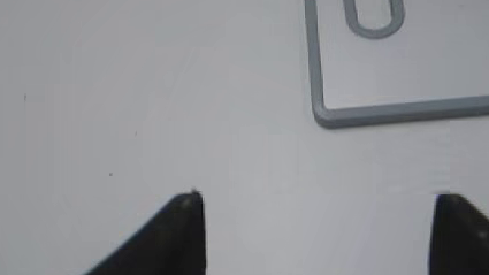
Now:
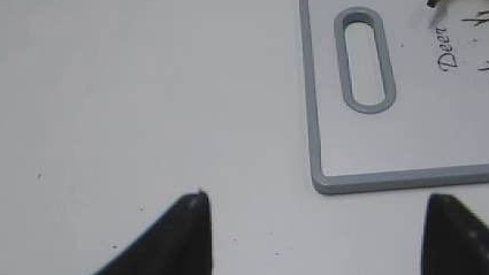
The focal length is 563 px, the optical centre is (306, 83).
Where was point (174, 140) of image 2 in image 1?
[165, 68]
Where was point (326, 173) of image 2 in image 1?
[327, 105]
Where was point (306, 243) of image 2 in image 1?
[307, 179]
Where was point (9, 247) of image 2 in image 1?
[0, 183]
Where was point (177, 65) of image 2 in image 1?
out of view
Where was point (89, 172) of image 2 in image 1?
[76, 102]
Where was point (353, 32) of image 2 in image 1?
out of view
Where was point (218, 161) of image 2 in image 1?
[212, 91]
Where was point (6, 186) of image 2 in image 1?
out of view
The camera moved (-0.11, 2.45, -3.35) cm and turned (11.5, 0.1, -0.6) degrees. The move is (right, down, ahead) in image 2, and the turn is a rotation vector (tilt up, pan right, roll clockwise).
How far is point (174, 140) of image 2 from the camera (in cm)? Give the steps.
Match in image 1: (165, 68)
Lens distortion: small
With the camera's turn undone = (165, 68) rotated by (-11.5, -0.1, 0.6) degrees = (161, 181)
Disparity in y = 181 - 140 = 41 px
Pixels from centre = 181 - 83 = 98 px
Depth = (focal length * move down - pixels from centre * move ahead) / disparity = (563 * 2.45 - 98 * (-3.35)) / 41 = (1379.35 - (-328.3)) / 41 = 1707.65 / 41 = 41.7 cm
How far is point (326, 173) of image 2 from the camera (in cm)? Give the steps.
Match in image 1: (327, 105)
Lens distortion: small
With the camera's turn undone = (327, 105) rotated by (-11.5, -0.1, 0.6) degrees = (326, 221)
Disparity in y = 221 - 173 = 48 px
Pixels from centre = 221 - 83 = 138 px
Depth = (focal length * move down - pixels from centre * move ahead) / disparity = (563 * 2.45 - 138 * (-3.35)) / 48 = (1379.35 - (-462.3)) / 48 = 1841.65 / 48 = 38.4 cm
